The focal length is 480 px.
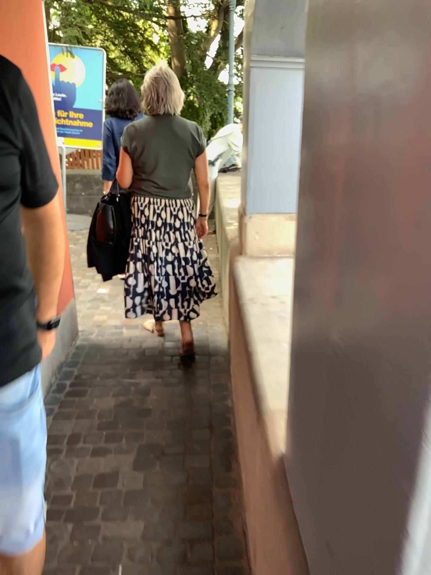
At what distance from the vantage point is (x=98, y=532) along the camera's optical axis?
172 cm

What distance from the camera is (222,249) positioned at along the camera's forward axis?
11.7ft

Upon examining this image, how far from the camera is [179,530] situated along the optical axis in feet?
5.66

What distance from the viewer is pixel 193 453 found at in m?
2.11

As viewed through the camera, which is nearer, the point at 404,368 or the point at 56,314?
the point at 404,368

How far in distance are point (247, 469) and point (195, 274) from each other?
5.09 feet

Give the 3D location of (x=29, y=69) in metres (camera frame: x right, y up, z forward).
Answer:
(-0.90, 1.02, 2.32)

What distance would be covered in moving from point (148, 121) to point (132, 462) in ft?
5.67

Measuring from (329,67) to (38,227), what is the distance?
0.72 meters

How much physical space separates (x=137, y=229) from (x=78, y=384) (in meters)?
0.93

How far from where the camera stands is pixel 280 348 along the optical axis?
4.84 ft

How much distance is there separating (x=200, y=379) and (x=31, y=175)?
1.91 metres

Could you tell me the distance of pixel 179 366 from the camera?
283 cm

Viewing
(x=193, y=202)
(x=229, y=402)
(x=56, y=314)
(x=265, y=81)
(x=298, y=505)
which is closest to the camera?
(x=298, y=505)

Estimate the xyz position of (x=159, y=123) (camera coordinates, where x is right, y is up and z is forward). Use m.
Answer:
(-0.30, 0.85, 2.60)

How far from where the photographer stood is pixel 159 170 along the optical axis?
104 inches

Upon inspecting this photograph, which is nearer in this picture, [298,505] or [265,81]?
[298,505]

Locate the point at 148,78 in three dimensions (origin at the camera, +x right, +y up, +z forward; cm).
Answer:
(-36, 109, 258)

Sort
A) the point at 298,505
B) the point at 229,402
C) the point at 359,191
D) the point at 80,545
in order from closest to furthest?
the point at 359,191 < the point at 298,505 < the point at 80,545 < the point at 229,402

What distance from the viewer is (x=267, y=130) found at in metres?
2.36

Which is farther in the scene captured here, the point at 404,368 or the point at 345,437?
the point at 345,437

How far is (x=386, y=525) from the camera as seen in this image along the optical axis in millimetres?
460

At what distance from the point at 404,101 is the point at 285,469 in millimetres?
816
